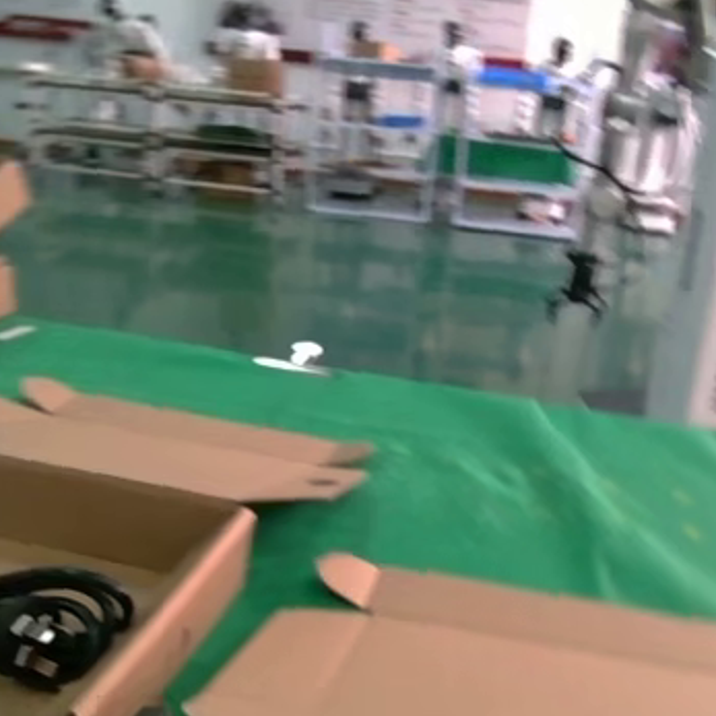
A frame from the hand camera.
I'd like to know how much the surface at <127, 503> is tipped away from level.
about 79 deg
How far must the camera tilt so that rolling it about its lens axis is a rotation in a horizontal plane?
about 71 deg
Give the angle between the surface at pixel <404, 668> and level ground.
about 15 deg
